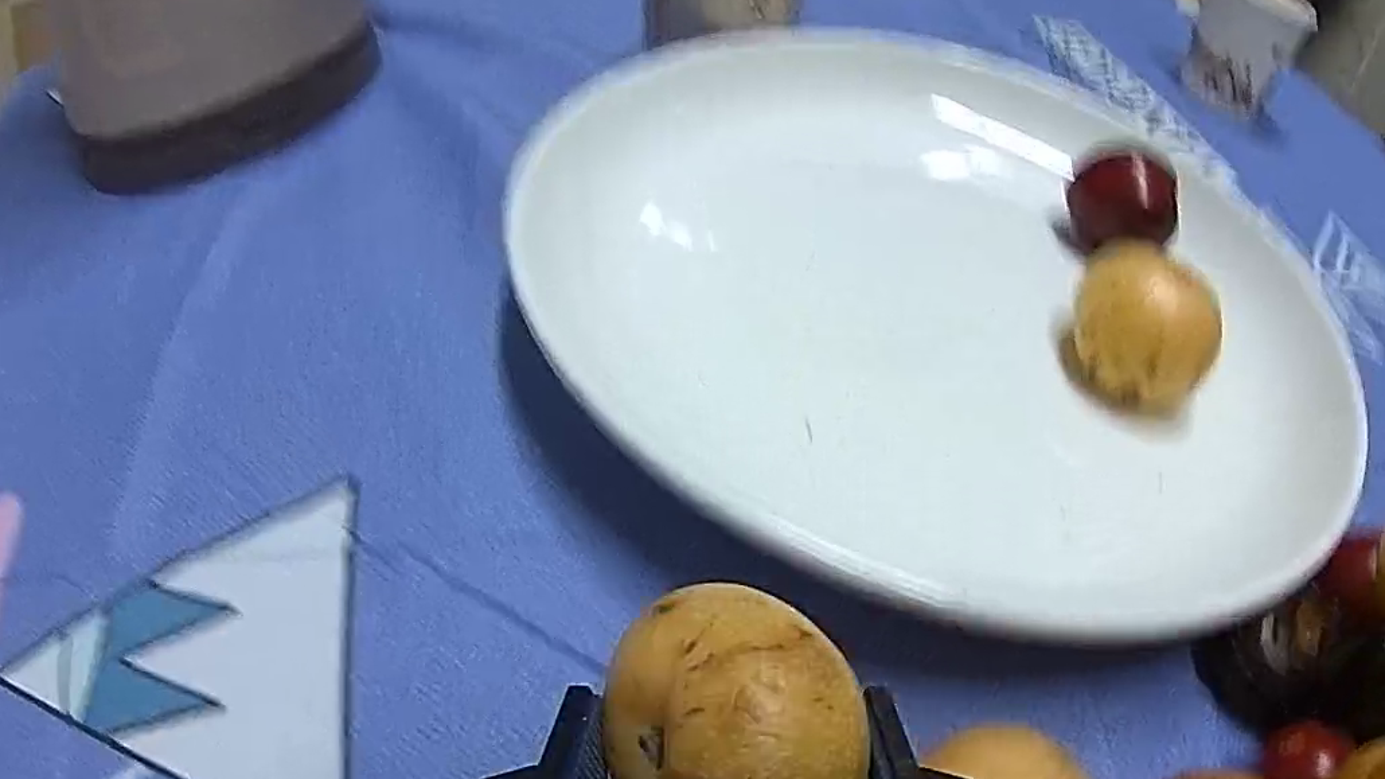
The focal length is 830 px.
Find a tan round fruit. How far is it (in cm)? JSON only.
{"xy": [737, 736], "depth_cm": 9.6}
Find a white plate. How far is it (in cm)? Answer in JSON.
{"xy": [794, 339], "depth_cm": 21.8}
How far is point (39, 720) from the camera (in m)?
0.142
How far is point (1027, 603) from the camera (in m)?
0.141
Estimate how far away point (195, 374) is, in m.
0.207
